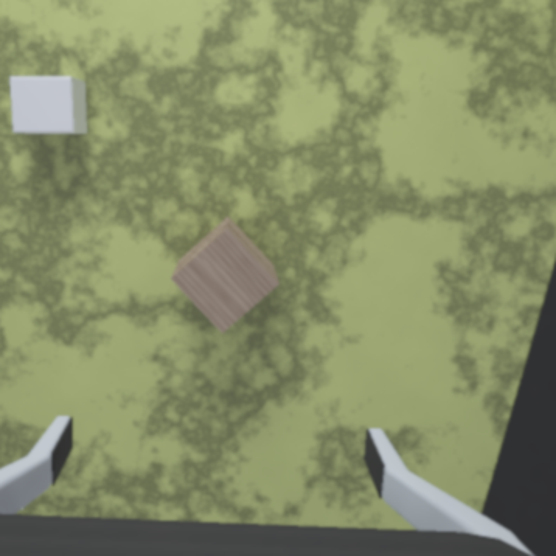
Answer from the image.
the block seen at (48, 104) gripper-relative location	left: 91 mm, up: 108 mm, forward: 124 mm
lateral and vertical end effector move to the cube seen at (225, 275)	right: 1 mm, up: 21 mm
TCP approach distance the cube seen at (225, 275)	107 mm
